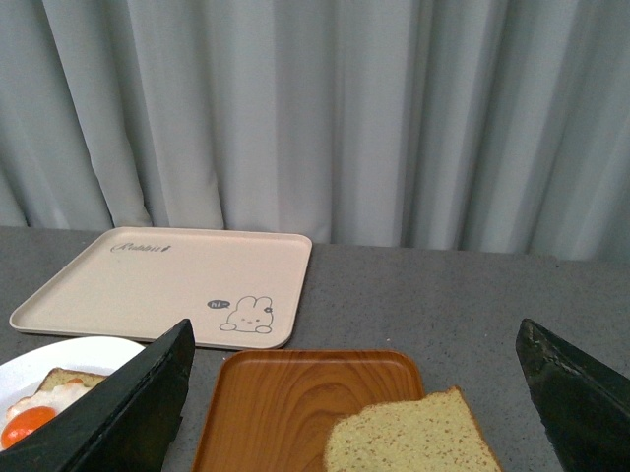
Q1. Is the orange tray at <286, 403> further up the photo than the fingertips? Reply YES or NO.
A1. NO.

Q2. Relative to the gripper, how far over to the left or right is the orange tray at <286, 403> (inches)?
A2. Left 1.5 in.

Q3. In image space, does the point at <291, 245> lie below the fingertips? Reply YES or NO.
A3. NO.

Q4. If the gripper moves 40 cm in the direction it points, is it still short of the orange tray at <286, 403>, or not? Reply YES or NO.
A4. NO.

